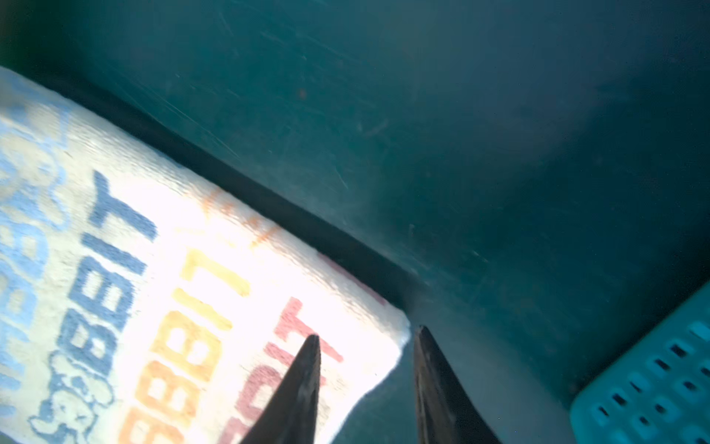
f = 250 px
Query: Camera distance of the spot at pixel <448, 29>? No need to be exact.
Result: Its depth is about 0.11 m.
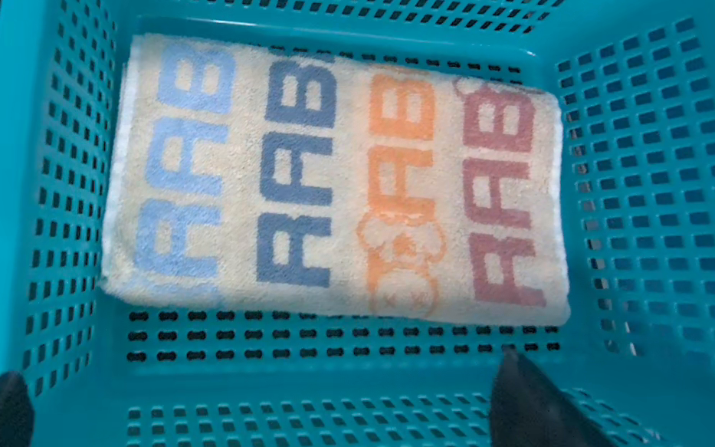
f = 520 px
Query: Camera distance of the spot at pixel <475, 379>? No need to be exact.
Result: Its depth is about 0.33 m.
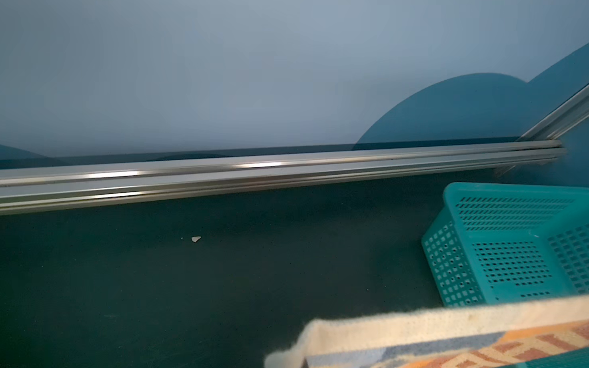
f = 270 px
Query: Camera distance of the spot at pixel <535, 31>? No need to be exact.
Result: Its depth is about 0.34 m.
